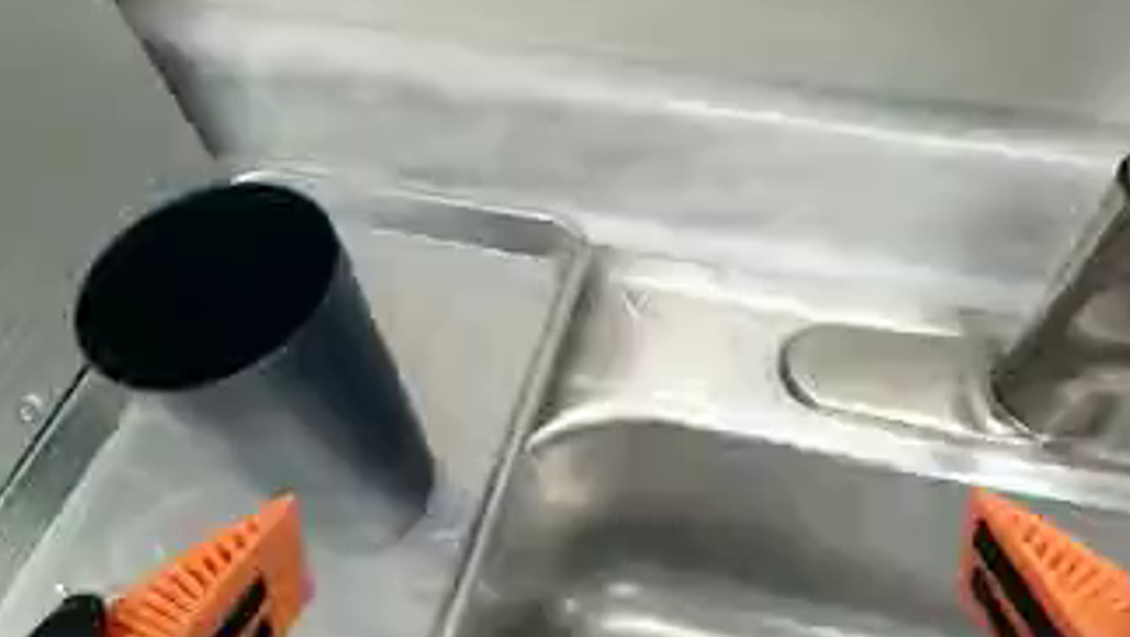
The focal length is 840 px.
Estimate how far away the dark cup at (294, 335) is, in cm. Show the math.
Actual size ≈ 7.5 cm
Edge pixels: (223, 440), (349, 255)
Size in the image = √((349 - 223)² + (440 - 255)²) = 224 px
Depth = focal length × actual size / size in the image = 840 × 7.5 / 224 = 28.1 cm
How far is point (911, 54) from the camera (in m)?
0.41
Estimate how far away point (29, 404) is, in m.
0.40
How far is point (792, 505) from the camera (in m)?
0.47
